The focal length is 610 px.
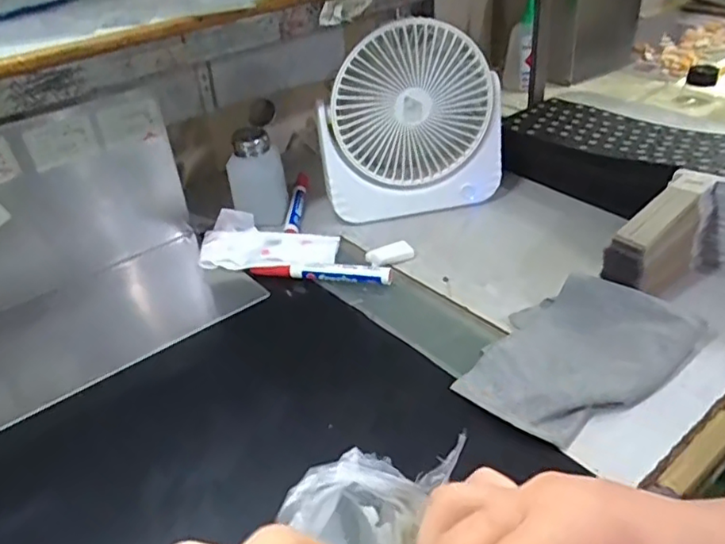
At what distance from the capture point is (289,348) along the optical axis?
52.8cm

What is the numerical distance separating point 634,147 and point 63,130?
23.09 inches

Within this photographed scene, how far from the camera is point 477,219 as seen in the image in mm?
685

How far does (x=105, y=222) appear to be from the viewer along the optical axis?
64.4 cm

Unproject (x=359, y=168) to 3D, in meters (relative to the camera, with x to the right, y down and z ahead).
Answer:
(-0.003, -0.111, 0.652)

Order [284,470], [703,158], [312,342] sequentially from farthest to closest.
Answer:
[703,158]
[312,342]
[284,470]

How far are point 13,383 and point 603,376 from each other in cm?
59.1

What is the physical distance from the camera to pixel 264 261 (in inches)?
24.31

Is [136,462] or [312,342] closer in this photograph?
[136,462]

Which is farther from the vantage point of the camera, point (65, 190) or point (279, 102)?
point (279, 102)

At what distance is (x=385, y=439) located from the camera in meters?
0.434

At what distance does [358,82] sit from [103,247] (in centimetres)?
32.2

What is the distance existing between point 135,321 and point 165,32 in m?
0.347

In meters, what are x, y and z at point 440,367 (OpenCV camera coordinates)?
(0.063, 0.077, 0.490)

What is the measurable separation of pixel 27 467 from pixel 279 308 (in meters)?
0.239

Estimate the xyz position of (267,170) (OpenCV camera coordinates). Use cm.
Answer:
(-10.6, -11.4, 67.9)

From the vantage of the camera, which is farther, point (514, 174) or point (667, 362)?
point (514, 174)

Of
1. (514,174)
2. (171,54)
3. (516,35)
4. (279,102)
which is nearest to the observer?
(171,54)

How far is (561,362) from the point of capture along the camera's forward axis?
463 millimetres

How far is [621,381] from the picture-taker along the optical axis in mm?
442

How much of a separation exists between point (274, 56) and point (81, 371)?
18.12 inches

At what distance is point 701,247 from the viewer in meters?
0.571

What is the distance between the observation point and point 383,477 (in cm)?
25.6
